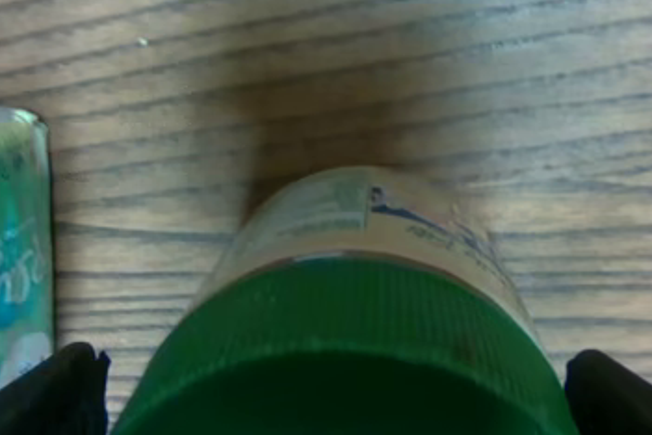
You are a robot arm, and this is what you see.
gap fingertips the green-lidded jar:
33 millimetres
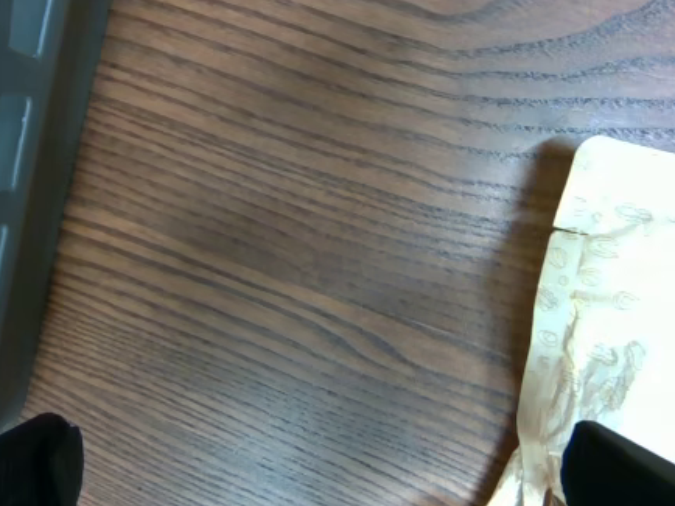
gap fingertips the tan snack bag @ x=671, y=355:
93 millimetres
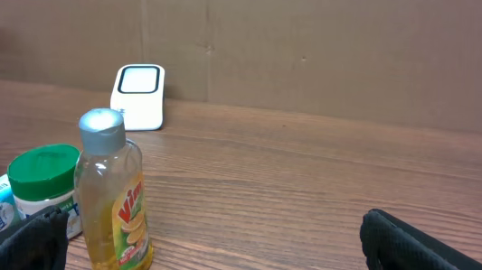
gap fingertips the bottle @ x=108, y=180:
146 millimetres
